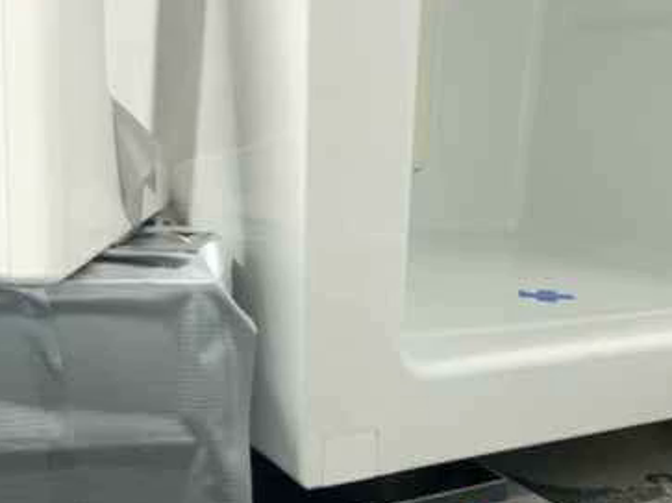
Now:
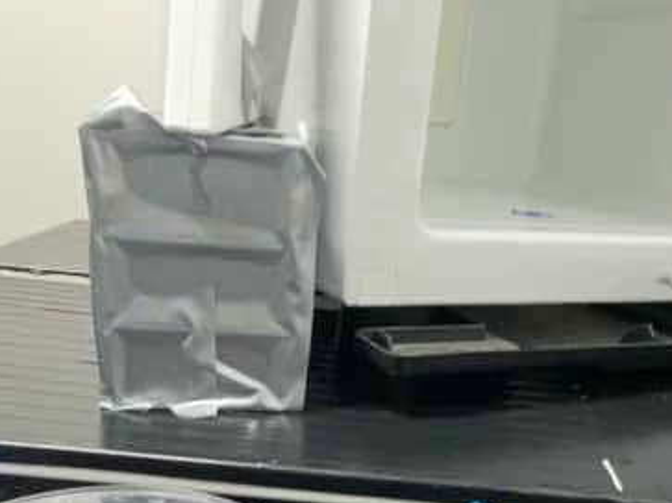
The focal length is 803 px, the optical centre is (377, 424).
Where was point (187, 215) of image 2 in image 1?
[29, 407]
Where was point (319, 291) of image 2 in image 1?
[264, 459]
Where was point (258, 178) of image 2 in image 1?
[142, 339]
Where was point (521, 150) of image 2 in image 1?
[505, 192]
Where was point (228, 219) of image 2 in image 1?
[99, 406]
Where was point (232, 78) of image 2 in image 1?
[92, 176]
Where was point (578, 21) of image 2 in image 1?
[564, 35]
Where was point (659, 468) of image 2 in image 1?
out of view
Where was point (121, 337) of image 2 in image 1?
out of view
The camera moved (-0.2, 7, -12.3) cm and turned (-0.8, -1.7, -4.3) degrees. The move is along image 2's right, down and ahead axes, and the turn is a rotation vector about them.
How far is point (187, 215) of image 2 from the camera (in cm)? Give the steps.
Same point in image 1: (29, 407)
Lens distortion: small
Without the rotation = (29, 407) rotated by (0.8, 1.7, 4.3) degrees = (59, 371)
Shift in y = 371 - 215 = 156 px
Pixels from centre = 371 - 424 = -53 px
Depth = (focal length * move down - pixels from centre * move ahead) / shift = (803 * 7 - (-53) * (-12.3)) / 156 = (5621 - 651.9) / 156 = 4969.1 / 156 = 31.9 cm
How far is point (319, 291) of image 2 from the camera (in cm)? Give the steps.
Same point in image 1: (264, 459)
Lens distortion: small
Without the rotation = (264, 459) rotated by (0.8, 1.7, 4.3) degrees = (286, 440)
Shift in y = 440 - 291 = 149 px
Pixels from centre = 440 - 424 = 16 px
Depth = (focal length * move down - pixels from centre * move ahead) / shift = (803 * 7 - 16 * (-12.3)) / 149 = (5621 - (-196.8)) / 149 = 5817.8 / 149 = 39.0 cm
